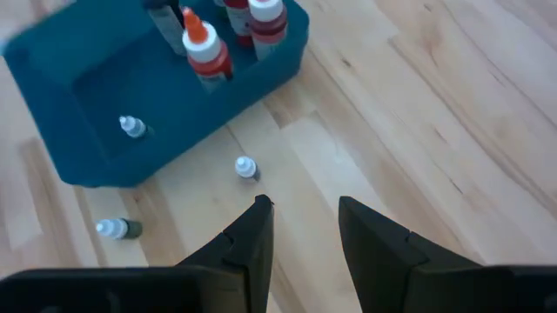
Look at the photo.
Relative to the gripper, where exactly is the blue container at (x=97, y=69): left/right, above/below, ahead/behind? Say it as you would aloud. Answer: twenty-three centimetres left / four centimetres up / twenty-six centimetres forward
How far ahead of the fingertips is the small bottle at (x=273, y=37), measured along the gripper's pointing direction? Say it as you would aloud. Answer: seventeen centimetres
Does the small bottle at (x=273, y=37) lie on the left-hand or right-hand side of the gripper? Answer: left
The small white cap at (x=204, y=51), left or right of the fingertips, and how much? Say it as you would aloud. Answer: seven centimetres left
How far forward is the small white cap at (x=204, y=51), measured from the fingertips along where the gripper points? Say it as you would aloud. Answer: fourteen centimetres
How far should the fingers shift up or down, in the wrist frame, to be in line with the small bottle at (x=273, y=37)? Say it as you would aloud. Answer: seven centimetres up
